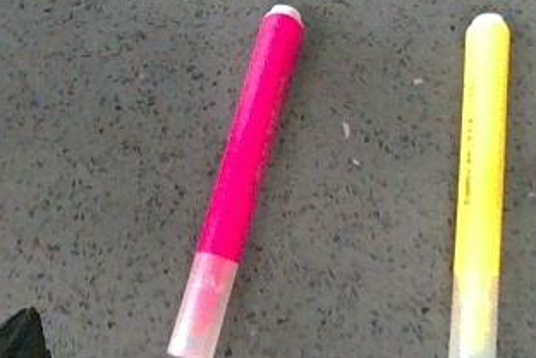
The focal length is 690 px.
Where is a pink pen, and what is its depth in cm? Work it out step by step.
Pixel: (279, 42)
Opposite edges: (216, 177), (257, 189)
Apparent size = √((257 - 216)² + (189 - 177)²) = 43 px
Real size ≈ 1.5 cm
Depth = focal length · real size / apparent size = 690 · 1.5 / 43 = 24.1 cm
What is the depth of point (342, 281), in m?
0.237
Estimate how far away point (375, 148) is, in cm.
25.0
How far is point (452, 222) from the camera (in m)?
0.242
